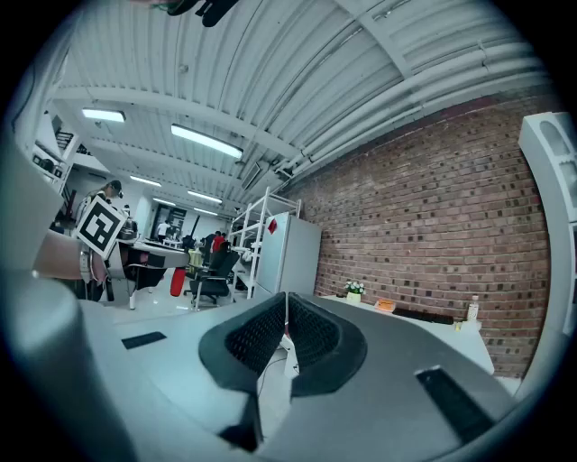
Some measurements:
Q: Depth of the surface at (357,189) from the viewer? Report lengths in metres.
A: 1.4
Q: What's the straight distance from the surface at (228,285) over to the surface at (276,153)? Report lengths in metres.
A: 3.0
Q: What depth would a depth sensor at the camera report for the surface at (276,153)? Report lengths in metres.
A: 2.4
